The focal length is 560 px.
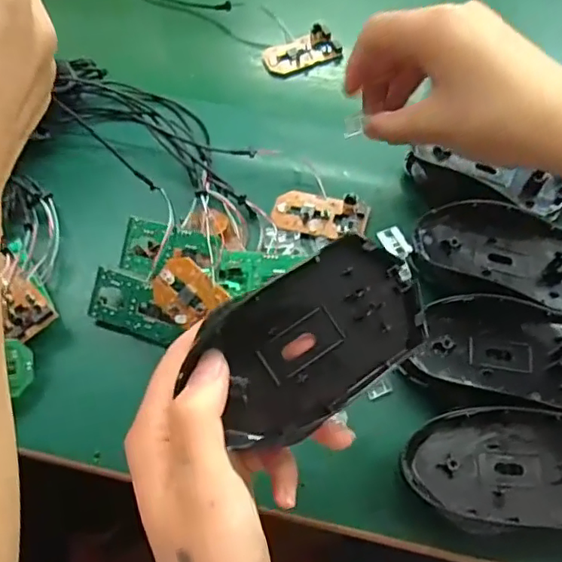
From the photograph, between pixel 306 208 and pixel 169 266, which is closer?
pixel 169 266

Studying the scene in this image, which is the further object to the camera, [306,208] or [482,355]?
[306,208]

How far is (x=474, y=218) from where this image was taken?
1.222 ft

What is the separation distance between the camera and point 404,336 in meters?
0.254

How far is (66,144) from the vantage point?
0.450 metres

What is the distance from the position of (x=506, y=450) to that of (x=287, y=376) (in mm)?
153

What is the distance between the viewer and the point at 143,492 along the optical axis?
0.227 m

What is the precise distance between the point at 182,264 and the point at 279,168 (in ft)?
0.423

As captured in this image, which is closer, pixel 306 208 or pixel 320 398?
pixel 320 398

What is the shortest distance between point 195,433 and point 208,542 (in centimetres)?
4.0

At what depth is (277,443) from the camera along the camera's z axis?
24.7 centimetres

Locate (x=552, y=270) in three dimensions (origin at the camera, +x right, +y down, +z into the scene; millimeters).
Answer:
(174, -7, 360)

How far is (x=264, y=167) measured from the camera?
0.446m

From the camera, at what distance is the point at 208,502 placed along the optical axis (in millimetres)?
213

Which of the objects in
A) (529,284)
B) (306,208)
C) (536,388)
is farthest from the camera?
(306,208)

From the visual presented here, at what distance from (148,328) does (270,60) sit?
0.270 metres

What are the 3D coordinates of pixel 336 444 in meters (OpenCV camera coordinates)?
(0.024, 0.070, 0.242)

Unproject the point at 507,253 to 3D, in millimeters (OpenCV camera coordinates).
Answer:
(150, -18, 373)

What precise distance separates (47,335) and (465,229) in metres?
0.288

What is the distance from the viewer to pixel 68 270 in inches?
16.34

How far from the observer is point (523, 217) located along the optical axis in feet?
1.221

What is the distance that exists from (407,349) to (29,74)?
0.193m

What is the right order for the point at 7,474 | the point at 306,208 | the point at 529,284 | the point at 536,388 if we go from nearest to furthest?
the point at 7,474 → the point at 536,388 → the point at 529,284 → the point at 306,208
